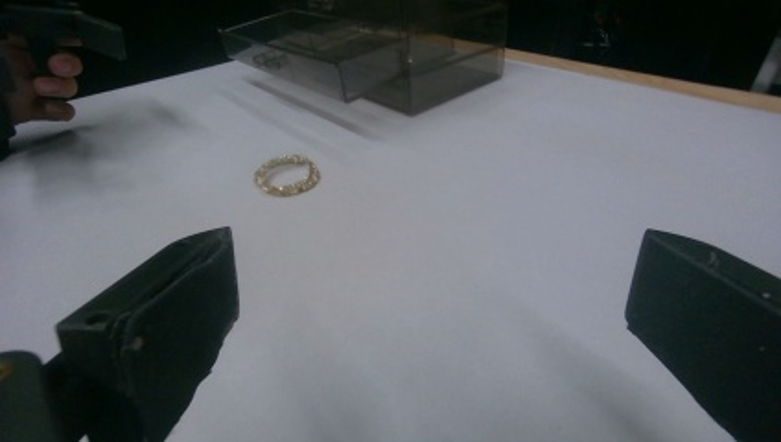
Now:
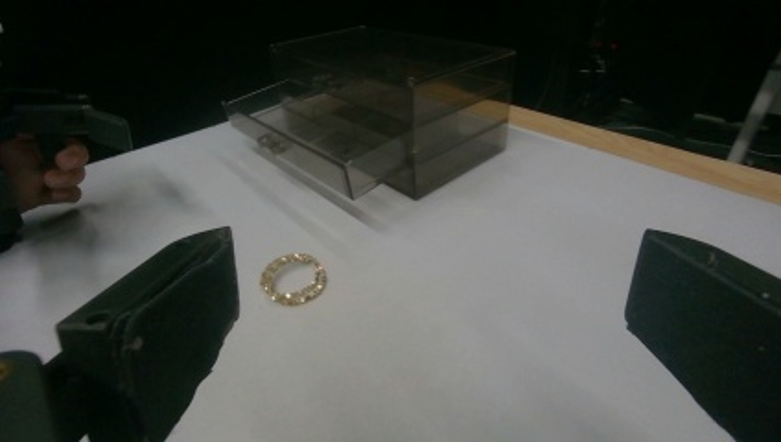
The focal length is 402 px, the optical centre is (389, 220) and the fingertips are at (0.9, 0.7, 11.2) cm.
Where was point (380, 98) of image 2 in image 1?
[374, 13]
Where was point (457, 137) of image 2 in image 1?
[453, 54]
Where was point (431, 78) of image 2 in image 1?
out of view
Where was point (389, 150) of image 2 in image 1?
[384, 59]
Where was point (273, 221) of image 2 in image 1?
[268, 134]
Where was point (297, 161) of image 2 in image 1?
[292, 75]
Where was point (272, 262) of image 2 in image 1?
[267, 161]
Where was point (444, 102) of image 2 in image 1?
[439, 17]
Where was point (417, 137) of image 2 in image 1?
[412, 46]
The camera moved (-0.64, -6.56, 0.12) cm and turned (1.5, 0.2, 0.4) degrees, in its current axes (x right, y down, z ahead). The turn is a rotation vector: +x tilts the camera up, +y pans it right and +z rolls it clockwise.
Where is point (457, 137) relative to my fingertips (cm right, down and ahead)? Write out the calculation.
Same point in image 1: (453, 54)
Lens distortion: small
With the camera's turn undone = (453, 54) rotated by (-1.5, -0.2, -0.4) degrees = (450, 66)
Shift in y = 66 - 137 = -71 px
Pixels from centre = 66 - 220 = -154 px
Depth = (focal length × move down - pixels from centre × move ahead) / shift = (402 × (-6.56) - (-154) × 0.12) / (-71) = (-2637.12 - (-18.48)) / (-71) = -2618.64 / (-71) = 36.9 cm
Right of the camera = (x - centre x) × depth / focal length = (457 - 389) × 36.9 / 402 = 6.2 cm
Down from the camera = (y - centre y) × depth / focal length = (137 - 220) × 36.9 / 402 = -7.6 cm
Offset = (right, down, depth) - fingertips = (6.2, -7.6, 36.9) - (0.9, 0.7, 11.2) = (5.3, -8.3, 25.7) cm
If I closed now, would that point be between the fingertips? no
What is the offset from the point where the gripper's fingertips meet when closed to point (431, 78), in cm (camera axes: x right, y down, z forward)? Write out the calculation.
Same point in image 1: out of view, so can't triangulate
Estimated depth ≈ 31.1 cm
Right of the camera = (x - centre x) × depth / focal length = (431 - 389) × 31.1 / 402 = 3.2 cm
Down from the camera = (y - centre y) × depth / focal length = (78 - 220) × 31.1 / 402 = -11.0 cm
Offset = (right, down, depth) - fingertips = (3.2, -11.0, 31.1) - (0.9, 0.7, 11.2) = (2.3, -11.7, 19.9) cm
If I closed now, would that point be between the fingertips? no
